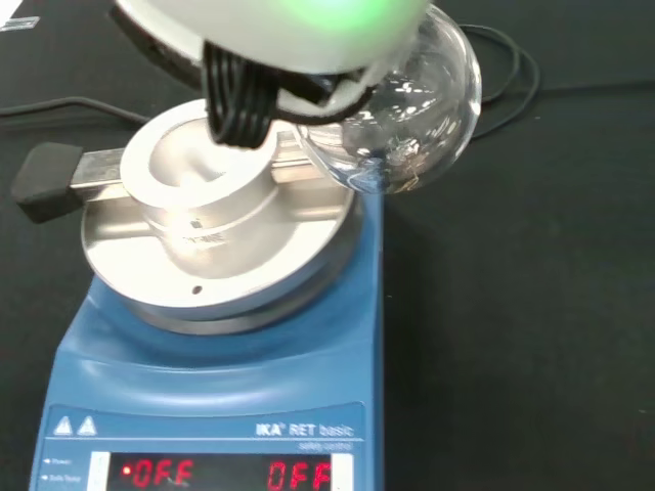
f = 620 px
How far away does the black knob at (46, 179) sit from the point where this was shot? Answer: 310 mm
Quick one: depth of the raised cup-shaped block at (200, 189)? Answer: 285 mm
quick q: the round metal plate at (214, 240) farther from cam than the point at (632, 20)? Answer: no
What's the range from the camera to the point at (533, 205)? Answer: 400 mm
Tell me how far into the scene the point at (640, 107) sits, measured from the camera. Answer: 440 mm
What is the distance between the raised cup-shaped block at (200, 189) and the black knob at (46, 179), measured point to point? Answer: 84 mm
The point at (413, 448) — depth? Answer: 312 mm
